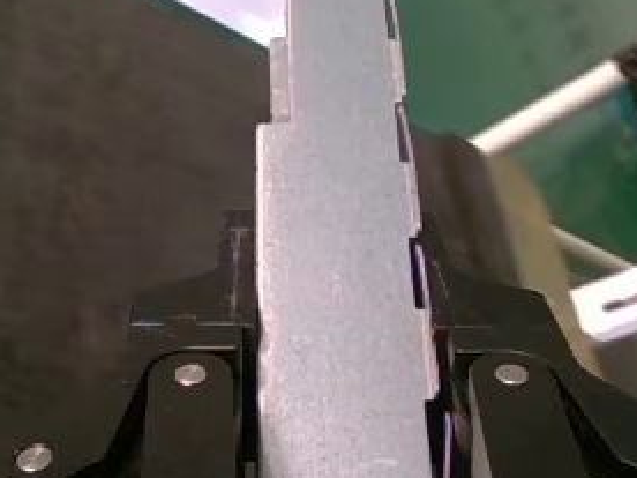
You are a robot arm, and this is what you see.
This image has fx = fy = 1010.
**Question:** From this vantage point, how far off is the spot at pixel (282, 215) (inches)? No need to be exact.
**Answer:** Maybe 6 in.

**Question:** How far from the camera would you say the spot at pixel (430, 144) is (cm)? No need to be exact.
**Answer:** The spot at pixel (430, 144) sits about 36 cm away.

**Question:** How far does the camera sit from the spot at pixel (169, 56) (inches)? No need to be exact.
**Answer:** That's 10 in.

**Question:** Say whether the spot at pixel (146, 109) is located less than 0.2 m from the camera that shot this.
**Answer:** No

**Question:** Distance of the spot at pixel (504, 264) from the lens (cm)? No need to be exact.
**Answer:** 35 cm, roughly.

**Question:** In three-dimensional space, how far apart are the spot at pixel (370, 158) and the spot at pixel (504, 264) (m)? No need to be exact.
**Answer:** My estimate is 0.20 m.

